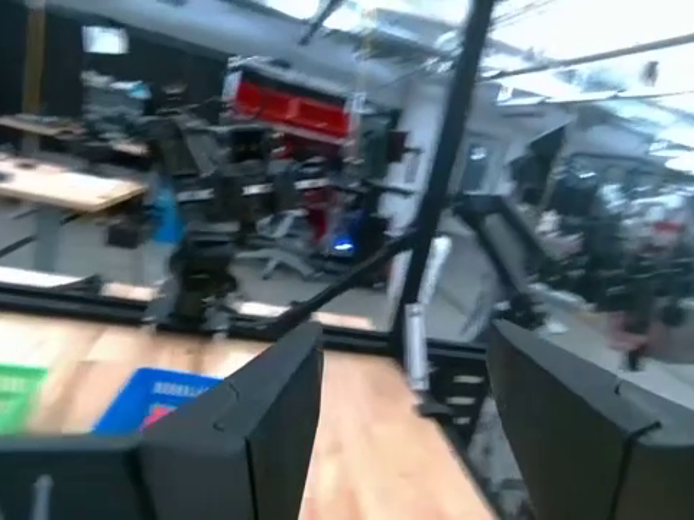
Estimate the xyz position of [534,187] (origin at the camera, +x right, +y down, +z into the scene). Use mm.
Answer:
(1783, -694, 4377)

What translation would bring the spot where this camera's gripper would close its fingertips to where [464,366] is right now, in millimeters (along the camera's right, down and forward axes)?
(212, 184, 780)

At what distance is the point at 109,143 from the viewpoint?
312.7 centimetres

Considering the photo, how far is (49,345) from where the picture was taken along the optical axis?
641 millimetres

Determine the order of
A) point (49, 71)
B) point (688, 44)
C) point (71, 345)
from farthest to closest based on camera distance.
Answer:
point (49, 71), point (688, 44), point (71, 345)

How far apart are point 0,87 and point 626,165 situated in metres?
5.806

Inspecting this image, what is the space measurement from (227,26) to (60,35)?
4.956ft

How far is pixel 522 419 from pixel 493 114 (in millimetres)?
5134

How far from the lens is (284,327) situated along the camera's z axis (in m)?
0.825

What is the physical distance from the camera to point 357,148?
4.519m

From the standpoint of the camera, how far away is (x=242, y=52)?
4.753 m

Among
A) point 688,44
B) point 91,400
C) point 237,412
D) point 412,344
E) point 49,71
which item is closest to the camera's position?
point 237,412

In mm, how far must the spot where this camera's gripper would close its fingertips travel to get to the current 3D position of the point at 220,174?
474

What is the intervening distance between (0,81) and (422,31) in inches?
156.67

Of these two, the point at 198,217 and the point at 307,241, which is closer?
the point at 198,217

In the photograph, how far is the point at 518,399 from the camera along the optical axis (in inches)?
3.47

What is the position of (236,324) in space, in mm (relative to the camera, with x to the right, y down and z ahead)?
(-185, 108, 794)

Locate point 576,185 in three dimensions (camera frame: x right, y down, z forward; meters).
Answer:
(2.188, -0.710, 4.364)

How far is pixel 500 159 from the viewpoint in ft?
15.842

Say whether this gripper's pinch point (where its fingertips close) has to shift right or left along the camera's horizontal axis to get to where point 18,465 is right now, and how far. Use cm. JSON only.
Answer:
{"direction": "left", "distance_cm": 4.0}

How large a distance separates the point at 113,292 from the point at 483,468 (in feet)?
2.259

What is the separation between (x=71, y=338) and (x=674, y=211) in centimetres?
449.7

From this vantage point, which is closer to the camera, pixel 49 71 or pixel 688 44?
pixel 688 44

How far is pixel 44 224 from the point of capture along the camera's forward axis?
2.319 m

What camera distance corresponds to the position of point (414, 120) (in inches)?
192.26

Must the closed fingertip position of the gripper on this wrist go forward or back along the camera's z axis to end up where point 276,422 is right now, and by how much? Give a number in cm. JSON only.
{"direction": "back", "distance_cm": 4.0}

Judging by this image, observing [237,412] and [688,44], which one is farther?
[688,44]
